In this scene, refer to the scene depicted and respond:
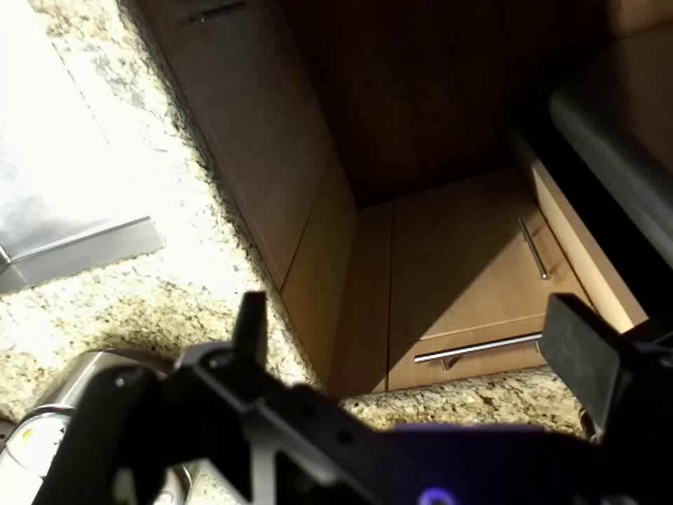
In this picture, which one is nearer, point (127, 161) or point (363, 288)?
point (127, 161)

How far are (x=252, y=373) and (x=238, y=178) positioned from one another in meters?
0.537

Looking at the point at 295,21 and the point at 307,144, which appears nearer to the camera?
the point at 307,144

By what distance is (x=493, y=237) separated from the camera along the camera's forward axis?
1.022 metres

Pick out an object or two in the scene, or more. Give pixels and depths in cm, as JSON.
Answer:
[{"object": "rice cooker", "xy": [38, 440], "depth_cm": 52.6}]

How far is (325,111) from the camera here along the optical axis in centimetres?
129.7

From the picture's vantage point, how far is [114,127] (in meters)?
0.526

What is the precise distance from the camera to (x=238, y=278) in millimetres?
608

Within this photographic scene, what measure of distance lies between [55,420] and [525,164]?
966mm

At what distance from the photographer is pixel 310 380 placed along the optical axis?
690 mm

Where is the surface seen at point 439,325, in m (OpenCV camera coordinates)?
(0.163, 0.115, 0.827)

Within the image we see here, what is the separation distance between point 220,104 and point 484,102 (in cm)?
80.9

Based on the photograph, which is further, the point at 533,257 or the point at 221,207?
the point at 533,257

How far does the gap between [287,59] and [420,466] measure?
1.116 metres

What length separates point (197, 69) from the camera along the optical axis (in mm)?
594

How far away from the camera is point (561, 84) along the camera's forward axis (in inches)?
41.97

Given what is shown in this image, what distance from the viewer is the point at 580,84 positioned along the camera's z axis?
3.439 ft

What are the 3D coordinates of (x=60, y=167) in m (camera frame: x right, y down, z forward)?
(-0.402, -0.123, 0.728)
